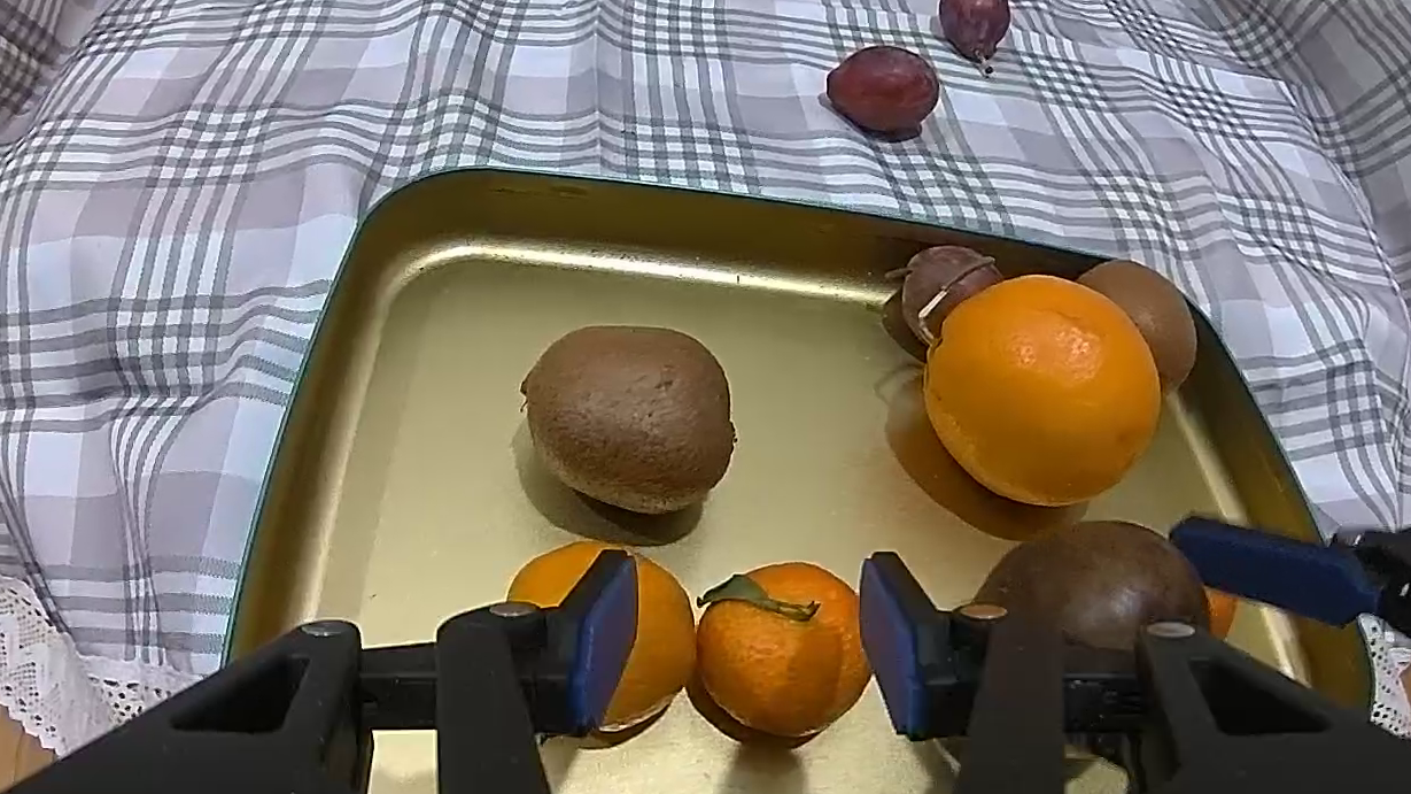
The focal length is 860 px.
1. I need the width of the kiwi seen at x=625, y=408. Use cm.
Somewhere near 5.1 centimeters.
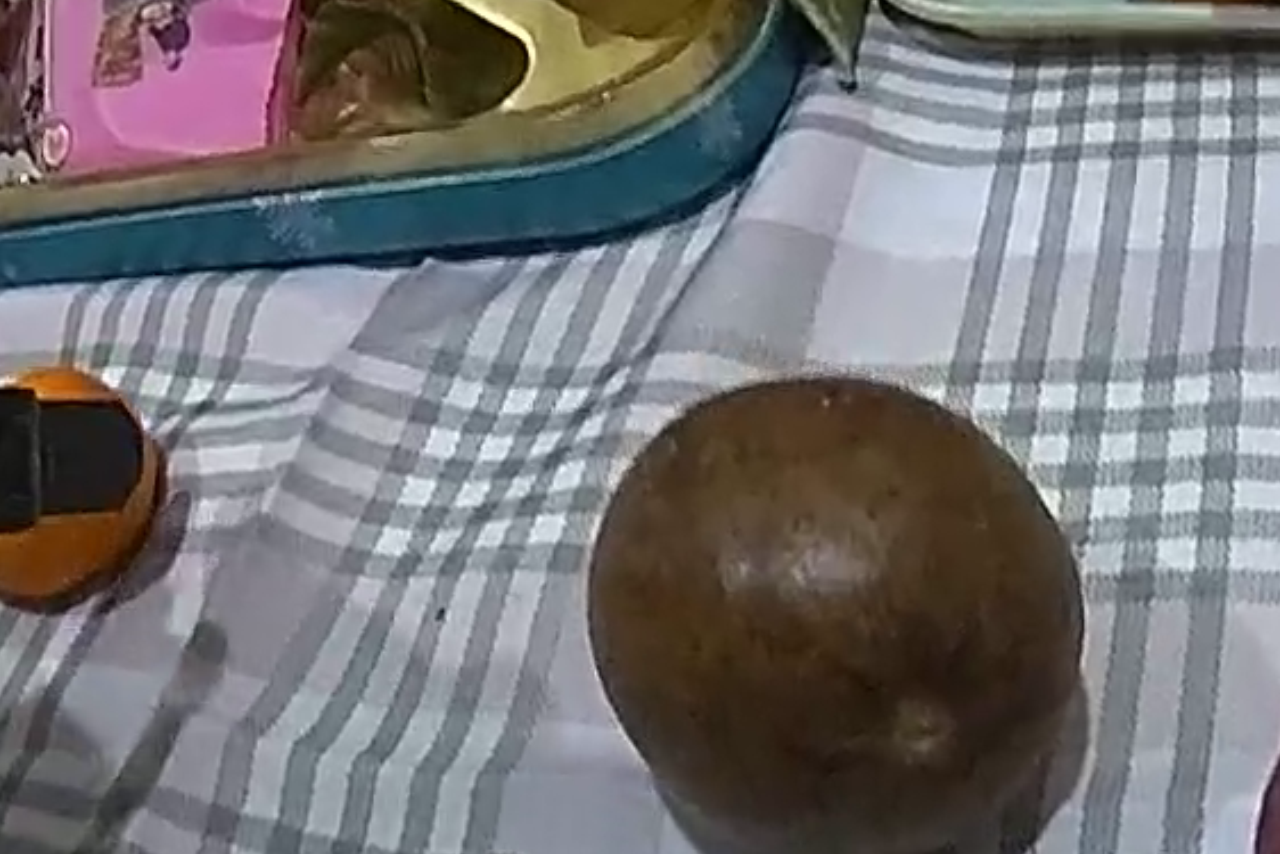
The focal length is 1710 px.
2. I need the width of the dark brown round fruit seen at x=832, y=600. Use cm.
Somewhere near 5.8 centimeters.
